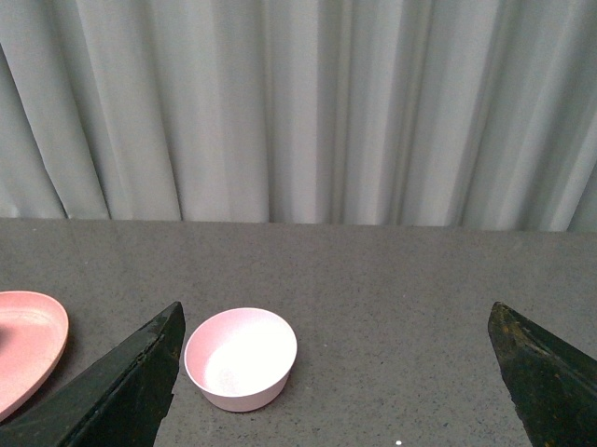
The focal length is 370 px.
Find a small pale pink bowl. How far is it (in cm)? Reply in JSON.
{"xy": [241, 353], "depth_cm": 45.3}
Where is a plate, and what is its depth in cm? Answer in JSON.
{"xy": [34, 320], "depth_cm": 49.0}
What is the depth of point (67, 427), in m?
0.06
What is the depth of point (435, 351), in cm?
45.2
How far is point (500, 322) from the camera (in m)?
0.09
